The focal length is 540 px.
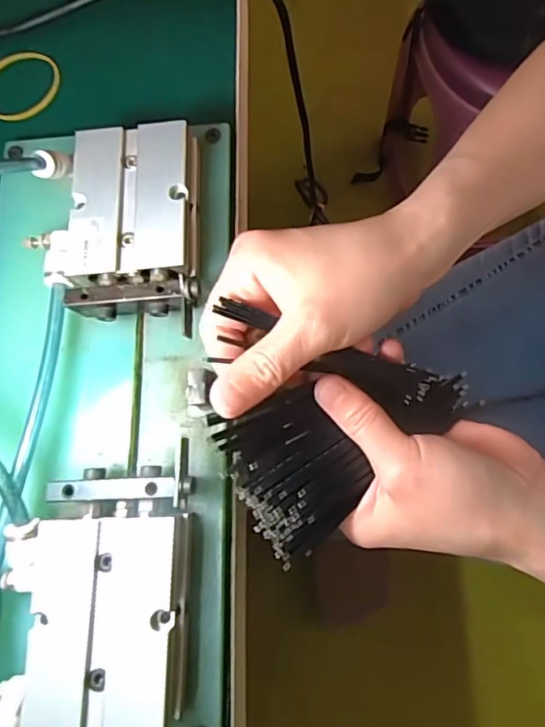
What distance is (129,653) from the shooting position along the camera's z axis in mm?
222

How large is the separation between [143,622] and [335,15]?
1356 millimetres

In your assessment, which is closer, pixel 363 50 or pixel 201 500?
pixel 201 500

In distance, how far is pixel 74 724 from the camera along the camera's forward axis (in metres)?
0.220

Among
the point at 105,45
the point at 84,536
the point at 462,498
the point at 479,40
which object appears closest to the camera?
the point at 462,498

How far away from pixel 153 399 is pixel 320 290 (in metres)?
0.095

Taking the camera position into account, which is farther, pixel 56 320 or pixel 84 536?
pixel 56 320

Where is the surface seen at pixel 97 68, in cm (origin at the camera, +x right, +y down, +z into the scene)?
(-9.6, -16.8, 30.6)

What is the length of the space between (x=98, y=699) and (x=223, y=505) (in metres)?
0.078

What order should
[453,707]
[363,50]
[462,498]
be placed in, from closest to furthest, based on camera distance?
[462,498] → [453,707] → [363,50]

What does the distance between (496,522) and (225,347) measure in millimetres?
128

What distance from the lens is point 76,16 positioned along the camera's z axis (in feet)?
1.009

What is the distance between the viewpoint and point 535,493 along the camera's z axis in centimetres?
21.5

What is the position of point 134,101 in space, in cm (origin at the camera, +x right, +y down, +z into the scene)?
(-7.4, -14.6, 29.8)

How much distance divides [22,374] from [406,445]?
7.10 inches

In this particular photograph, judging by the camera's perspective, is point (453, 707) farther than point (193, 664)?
Yes

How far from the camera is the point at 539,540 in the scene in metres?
0.207

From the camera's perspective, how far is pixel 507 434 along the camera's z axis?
0.234m

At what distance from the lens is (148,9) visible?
0.981 ft

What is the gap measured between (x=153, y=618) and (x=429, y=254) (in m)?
0.178

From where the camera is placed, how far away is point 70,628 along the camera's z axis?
0.229 meters

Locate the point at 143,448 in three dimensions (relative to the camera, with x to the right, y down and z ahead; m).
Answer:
(-0.054, 0.035, 0.255)

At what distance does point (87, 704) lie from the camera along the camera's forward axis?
8.77 inches
